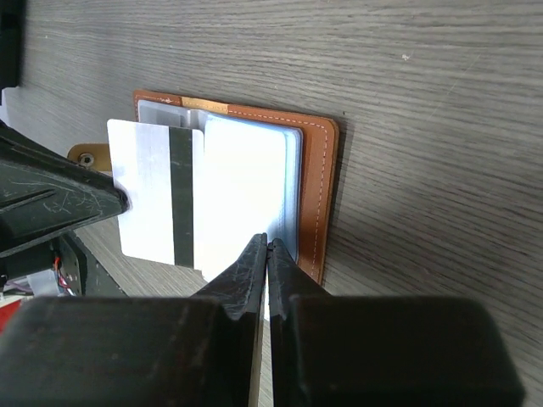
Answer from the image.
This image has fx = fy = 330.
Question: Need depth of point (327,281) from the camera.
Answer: 142 mm

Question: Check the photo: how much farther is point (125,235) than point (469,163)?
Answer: 108 mm

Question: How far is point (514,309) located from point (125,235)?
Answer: 195 mm

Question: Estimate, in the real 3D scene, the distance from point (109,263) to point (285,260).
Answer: 285 mm

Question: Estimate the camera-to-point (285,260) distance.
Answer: 110 mm

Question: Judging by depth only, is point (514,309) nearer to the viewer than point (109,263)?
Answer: yep

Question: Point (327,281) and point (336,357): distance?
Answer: 114 mm

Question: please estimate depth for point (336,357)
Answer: 30 mm

